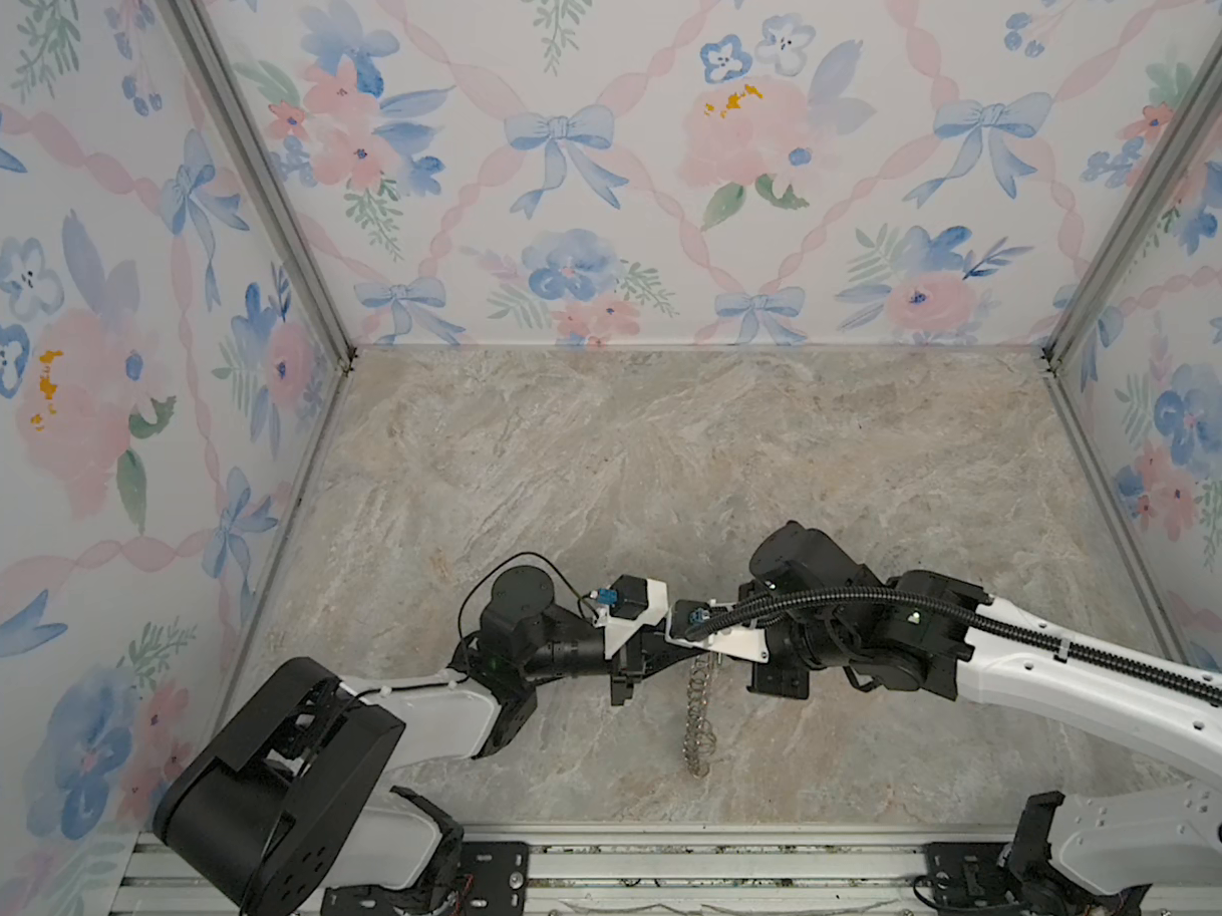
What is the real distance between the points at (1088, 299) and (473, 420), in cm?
96.6
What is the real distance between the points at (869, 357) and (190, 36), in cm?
101.2
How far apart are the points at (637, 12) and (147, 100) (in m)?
0.546
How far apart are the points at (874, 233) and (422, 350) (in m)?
0.735
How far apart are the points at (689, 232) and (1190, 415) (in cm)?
71.0
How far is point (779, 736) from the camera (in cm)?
85.4
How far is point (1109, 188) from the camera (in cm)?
103.9
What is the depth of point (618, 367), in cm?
121.2
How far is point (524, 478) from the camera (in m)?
1.076
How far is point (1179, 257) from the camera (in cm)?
98.8
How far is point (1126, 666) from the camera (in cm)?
47.5
